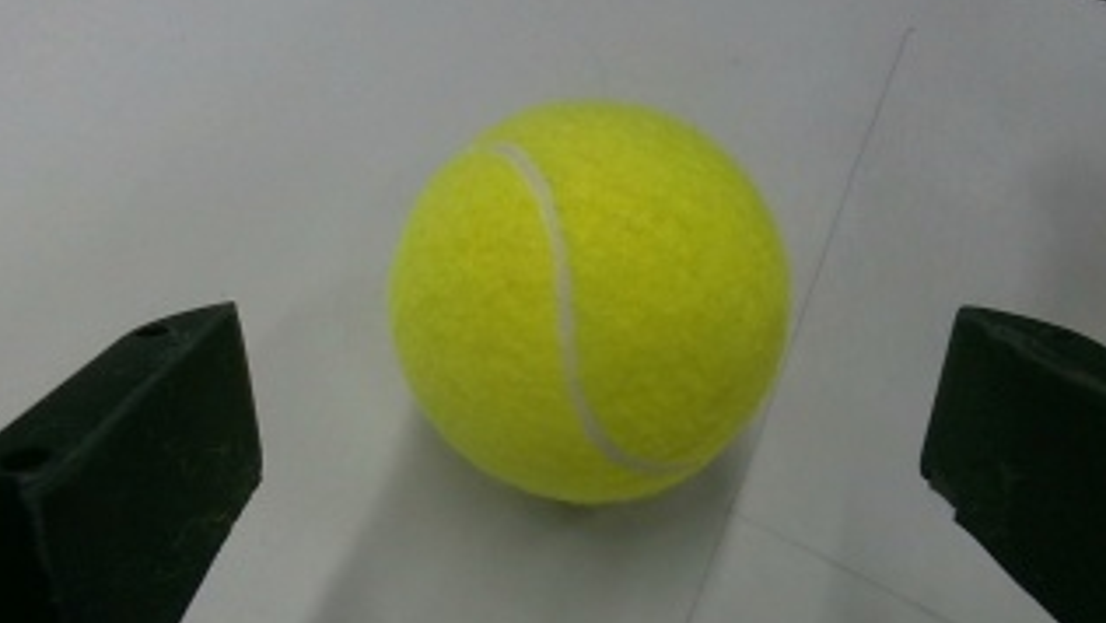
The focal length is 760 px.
Q1. Compared to 0.2 metres, is the yellow tennis ball wider?
A1. no

Q2. what depth is the yellow tennis ball at
In meters, please.
A2. Depth: 0.101 metres.

